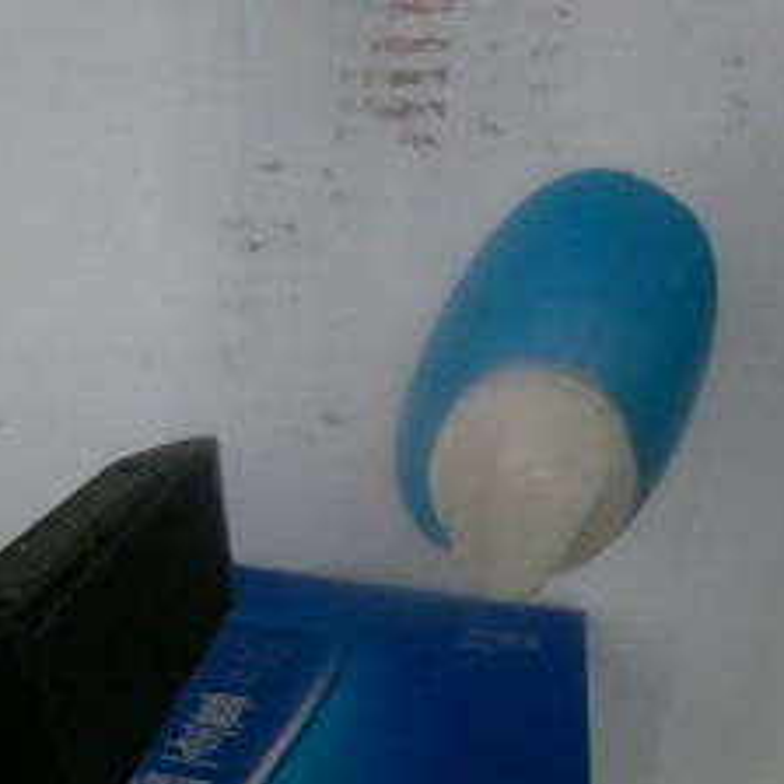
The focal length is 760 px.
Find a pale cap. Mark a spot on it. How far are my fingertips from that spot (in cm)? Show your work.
Where the fingertips would meet: at (548, 471), depth ≈ 11.4 cm
Pale cap: at (533, 481), depth ≈ 11.7 cm
Ahead = object depth - fingertip depth = 11.7 - 11.4 = 0.3 cm
Right of the fingertips ≈ -0.2 cm
Down from the fingertips ≈ 0.2 cm
Distance = √(ahead² + right² + down²) = √(0.3² + (-0.2)² + 0.2²) = 0.4 cm
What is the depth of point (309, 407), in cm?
32.0
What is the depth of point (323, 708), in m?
0.27
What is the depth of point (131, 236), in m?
0.31
